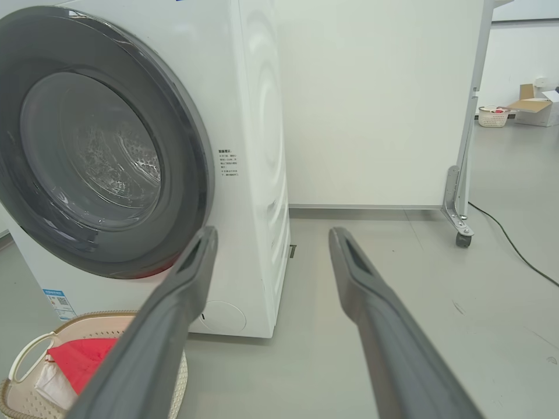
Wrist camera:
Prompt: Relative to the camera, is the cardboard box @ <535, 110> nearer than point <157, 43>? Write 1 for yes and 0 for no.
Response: 0

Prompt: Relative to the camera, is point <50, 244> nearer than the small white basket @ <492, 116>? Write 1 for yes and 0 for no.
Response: 1

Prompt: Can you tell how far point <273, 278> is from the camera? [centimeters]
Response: 66.6 centimeters

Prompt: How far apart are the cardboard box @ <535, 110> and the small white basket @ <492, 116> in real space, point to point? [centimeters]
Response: 33.9 centimeters

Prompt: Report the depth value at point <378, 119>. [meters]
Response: 1.030 meters

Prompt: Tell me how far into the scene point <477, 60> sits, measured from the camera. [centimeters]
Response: 90.9 centimeters

